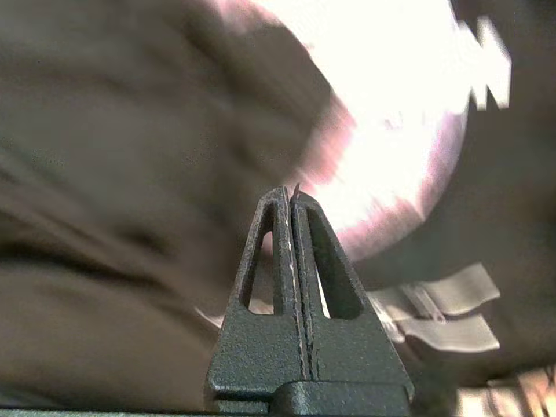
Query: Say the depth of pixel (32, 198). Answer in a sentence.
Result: Seen from the camera, pixel (32, 198) lies at a depth of 154 mm.
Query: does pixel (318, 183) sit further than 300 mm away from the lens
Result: no
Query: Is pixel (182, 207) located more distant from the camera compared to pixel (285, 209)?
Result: yes
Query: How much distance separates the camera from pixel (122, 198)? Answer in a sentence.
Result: Pixel (122, 198) has a depth from the camera of 158 mm.
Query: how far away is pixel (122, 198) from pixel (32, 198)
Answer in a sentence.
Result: Between pixel (32, 198) and pixel (122, 198), the distance is 38 mm.
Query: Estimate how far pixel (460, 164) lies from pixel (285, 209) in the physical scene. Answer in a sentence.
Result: Pixel (285, 209) and pixel (460, 164) are 94 mm apart.
